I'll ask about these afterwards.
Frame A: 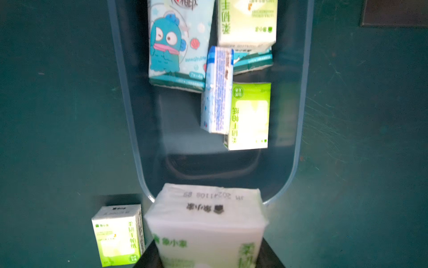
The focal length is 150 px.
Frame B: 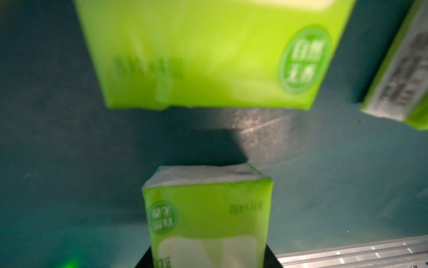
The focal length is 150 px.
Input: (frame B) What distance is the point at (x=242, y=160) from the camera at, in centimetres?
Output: That's 8.3 centimetres.
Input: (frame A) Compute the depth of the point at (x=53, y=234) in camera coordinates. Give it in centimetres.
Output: It's about 21.8 centimetres away.
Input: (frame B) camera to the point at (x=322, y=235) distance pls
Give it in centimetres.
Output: I'd say 14.9 centimetres.
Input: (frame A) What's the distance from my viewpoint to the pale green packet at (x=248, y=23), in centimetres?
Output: 13.5 centimetres or so.
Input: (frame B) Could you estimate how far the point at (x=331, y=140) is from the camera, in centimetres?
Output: Depth: 8.4 centimetres.
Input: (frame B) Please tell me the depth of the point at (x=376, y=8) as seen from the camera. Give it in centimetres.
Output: I'd say 5.3 centimetres.
